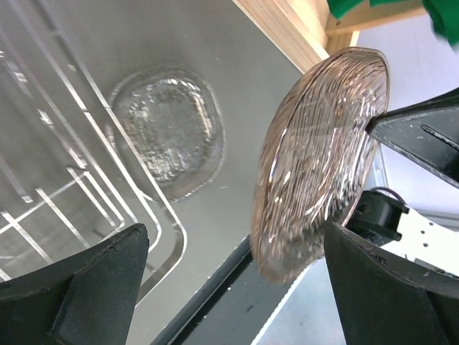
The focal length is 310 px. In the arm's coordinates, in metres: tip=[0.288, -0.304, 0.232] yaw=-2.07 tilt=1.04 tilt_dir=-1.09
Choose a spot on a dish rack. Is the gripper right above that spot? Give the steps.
Dish rack: at (57, 190)
Spot straight below the gripper: (88, 199)
Error right in the picture ≈ -0.028 m
Error up in the picture ≈ 0.010 m
Picture right, in the arm's axes = (cos(yaw), sin(yaw)) = (cos(-2.07), sin(-2.07)) = (-0.479, -0.878)
Picture up, in the arm's axes = (-sin(yaw), cos(yaw)) = (0.878, -0.479)
Move = error right × picture right + error up × picture up = -0.028 × (-0.479, -0.878) + 0.010 × (0.878, -0.479) = (0.022, 0.020) m
Goal = tip + move = (0.288, -0.304) + (0.022, 0.020) = (0.310, -0.284) m
Length of the move = √(0.022² + 0.020²) = 0.030 m
Lined up (within 0.02 m)? 0.030 ≥ 0.02, so no
